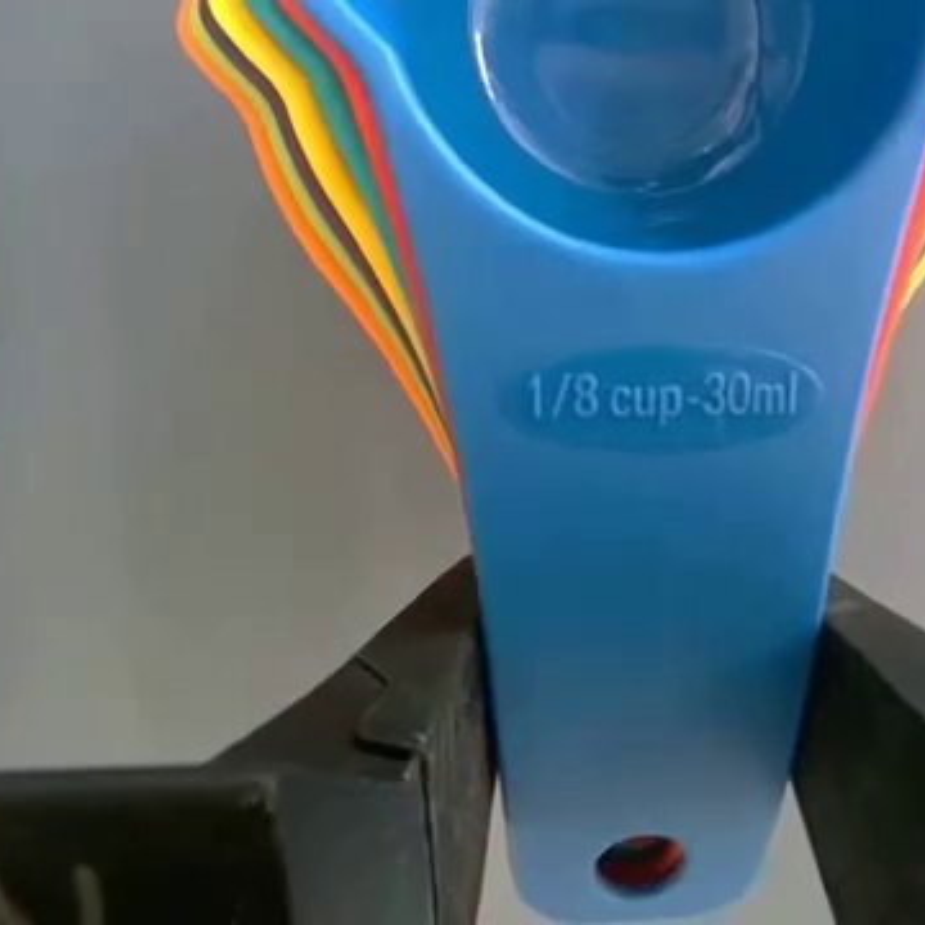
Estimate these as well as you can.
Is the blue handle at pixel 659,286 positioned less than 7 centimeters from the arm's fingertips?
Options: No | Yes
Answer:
Yes
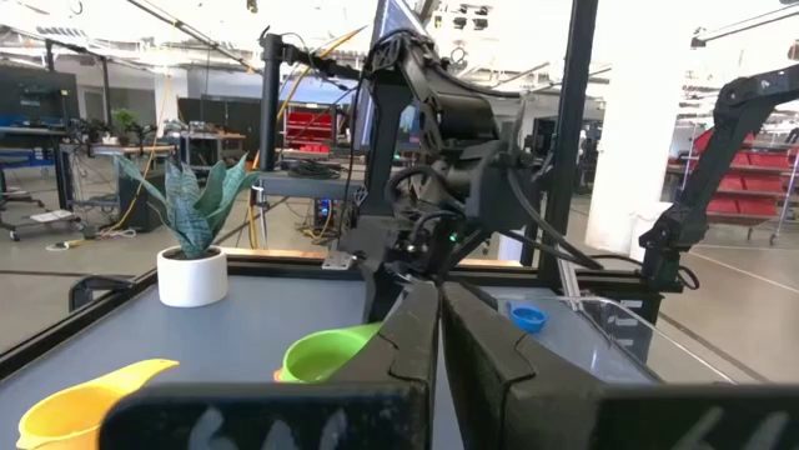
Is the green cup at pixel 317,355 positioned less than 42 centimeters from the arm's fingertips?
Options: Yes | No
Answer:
Yes
